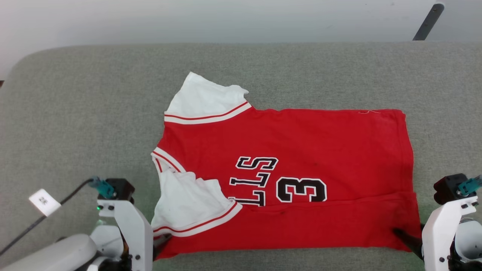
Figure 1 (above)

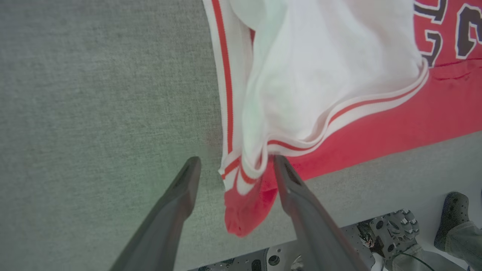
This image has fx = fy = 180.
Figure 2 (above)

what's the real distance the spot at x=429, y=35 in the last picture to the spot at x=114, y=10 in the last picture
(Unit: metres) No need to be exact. About 0.21 metres
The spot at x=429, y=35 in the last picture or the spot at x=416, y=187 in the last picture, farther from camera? The spot at x=416, y=187 in the last picture
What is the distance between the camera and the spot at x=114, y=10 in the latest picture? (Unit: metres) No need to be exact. About 0.09 metres
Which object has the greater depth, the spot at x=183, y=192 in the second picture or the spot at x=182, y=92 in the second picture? The spot at x=182, y=92 in the second picture
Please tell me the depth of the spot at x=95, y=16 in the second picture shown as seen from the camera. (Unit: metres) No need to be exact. About 0.09 metres
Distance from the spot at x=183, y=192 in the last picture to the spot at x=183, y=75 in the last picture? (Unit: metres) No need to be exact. About 0.07 metres
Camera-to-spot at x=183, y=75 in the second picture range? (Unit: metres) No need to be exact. About 0.10 metres
